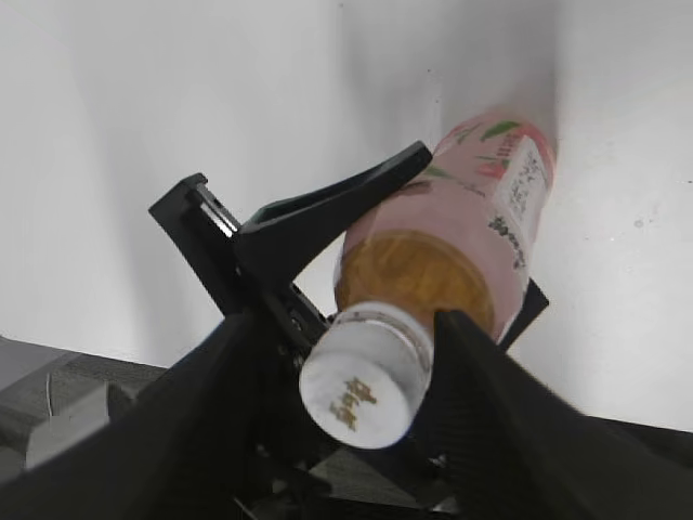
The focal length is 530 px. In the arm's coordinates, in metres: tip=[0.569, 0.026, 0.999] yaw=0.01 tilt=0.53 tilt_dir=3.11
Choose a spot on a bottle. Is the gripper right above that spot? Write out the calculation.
Bottle: pixel (444, 246)
Going straight down, the gripper lands at: (414, 277)
Error right in the image ≈ 0.004 m
Error up in the image ≈ 0.005 m
Image right, in the arm's axes = (cos(yaw), sin(yaw)) = (cos(0.01), sin(0.01)) = (1.000, 0.010)
Image up, in the arm's axes = (-sin(yaw), cos(yaw)) = (-0.010, 1.000)
Move = error right · image right + error up · image up = 0.004 · (1.000, 0.010) + 0.005 · (-0.010, 1.000) = (0.004, 0.005) m
Goal = tip + move = (0.569, 0.026) + (0.004, 0.005) = (0.573, 0.031) m
Length of the move = √(0.004² + 0.005²) = 0.006 m
Lined up (within 0.02 m)? 0.006 < 0.02, so yes
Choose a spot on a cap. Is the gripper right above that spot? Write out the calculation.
Cap: pixel (364, 381)
Going straight down, the gripper lands at: (414, 277)
Error right in the image ≈ 0.002 m
Error up in the image ≈ -0.013 m
Image right, in the arm's axes = (cos(yaw), sin(yaw)) = (cos(0.01), sin(0.01)) = (1.000, 0.010)
Image up, in the arm's axes = (-sin(yaw), cos(yaw)) = (-0.010, 1.000)
Move = error right · image right + error up · image up = 0.002 · (1.000, 0.010) + (-0.013) · (-0.010, 1.000) = (0.002, -0.013) m
Goal = tip + move = (0.569, 0.026) + (0.002, -0.013) = (0.571, 0.013) m
Length of the move = √(0.002² + (-0.013)²) = 0.013 m
Lined up (within 0.02 m)? 0.013 < 0.02, so yes
